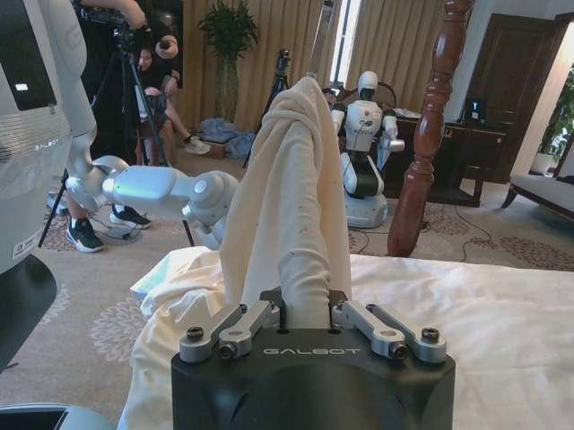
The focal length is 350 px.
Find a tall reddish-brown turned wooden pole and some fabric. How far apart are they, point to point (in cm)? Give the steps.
Tall reddish-brown turned wooden pole: pixel (407, 219), depth ≈ 111.8 cm
Fabric: pixel (395, 35), depth ≈ 485.6 cm
Gap across the image ≈ 279.8 cm
Depth gap = 485.6 - 111.8 = 373.8 cm
Total distance = √(gap across the image² + depth gap²) = √(279.8² + 373.8²) = 466.9 cm
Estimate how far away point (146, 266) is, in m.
1.888
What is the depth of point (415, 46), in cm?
491.2
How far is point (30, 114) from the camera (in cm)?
38.7
